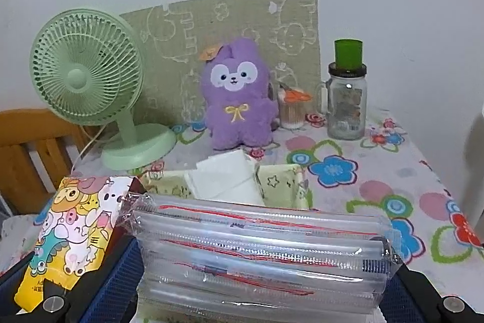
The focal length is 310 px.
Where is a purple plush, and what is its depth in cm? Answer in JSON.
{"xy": [240, 113], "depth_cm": 56.7}
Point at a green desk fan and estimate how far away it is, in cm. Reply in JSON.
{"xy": [84, 54], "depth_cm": 41.3}
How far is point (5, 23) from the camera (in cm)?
56.2
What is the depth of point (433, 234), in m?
0.349
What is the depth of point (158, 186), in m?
0.371
